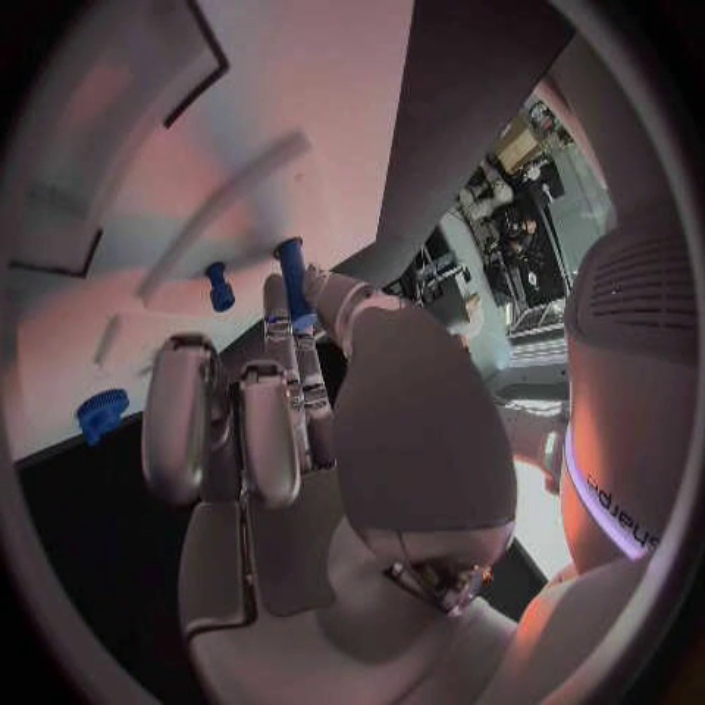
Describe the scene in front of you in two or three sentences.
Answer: A grey robotic hand reaches towards a pale work surface, holding a blue object between its thumb and fingers. Other blue pieces rest on the surface, which has dark corner markings. Off to the right there is part of a robot's body and a cluttered area in the background.
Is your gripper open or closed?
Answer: It is closed around a blue object.
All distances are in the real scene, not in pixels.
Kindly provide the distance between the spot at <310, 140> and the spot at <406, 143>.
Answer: 2.7 inches.
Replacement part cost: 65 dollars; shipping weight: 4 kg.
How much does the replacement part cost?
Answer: The replacement part costs 65 dollars.
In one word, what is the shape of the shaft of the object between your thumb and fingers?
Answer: Cylindrical
